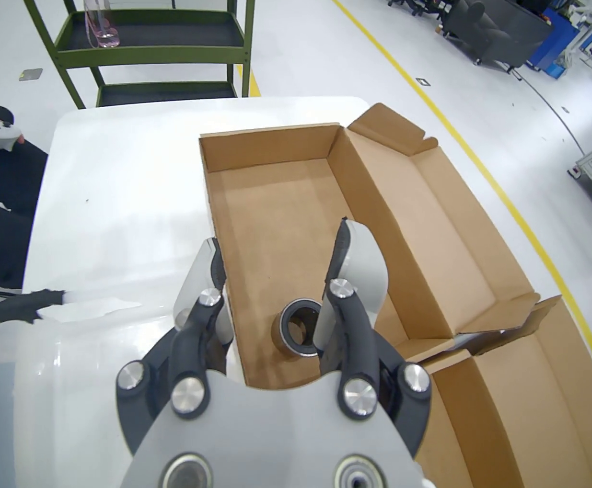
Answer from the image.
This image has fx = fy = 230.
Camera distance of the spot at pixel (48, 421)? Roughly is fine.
19 centimetres

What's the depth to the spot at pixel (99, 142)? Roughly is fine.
33 centimetres

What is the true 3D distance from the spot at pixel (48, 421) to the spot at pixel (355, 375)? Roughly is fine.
32 centimetres

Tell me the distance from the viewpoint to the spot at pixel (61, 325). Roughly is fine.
23 centimetres

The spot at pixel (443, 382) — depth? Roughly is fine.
27 centimetres

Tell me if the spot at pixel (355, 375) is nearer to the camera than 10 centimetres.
yep

